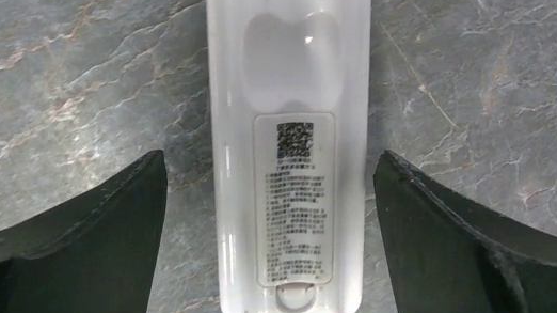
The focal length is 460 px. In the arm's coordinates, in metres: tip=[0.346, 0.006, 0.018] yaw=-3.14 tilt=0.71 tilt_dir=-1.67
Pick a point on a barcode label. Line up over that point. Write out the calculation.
Barcode label: pixel (292, 137)
Where the gripper would land: (271, 159)
Gap right in the image ≈ 0.006 m
Gap up in the image ≈ 0.010 m
Image right, in the arm's axes = (cos(yaw), sin(yaw)) = (cos(-3.14), sin(-3.14)) = (-1.000, -0.002)
Image up, in the arm's axes = (-sin(yaw), cos(yaw)) = (0.002, -1.000)
Move = gap right × image right + gap up × image up = 0.006 × (-1.000, -0.002) + 0.010 × (0.002, -1.000) = (-0.006, -0.010) m
Target = tip + move = (0.346, 0.006) + (-0.006, -0.010) = (0.340, -0.004) m
Distance to move = √((-0.006)² + (-0.010)²) = 0.012 m
Already lined up (within 0.02 m)? 0.012 < 0.02, so yes
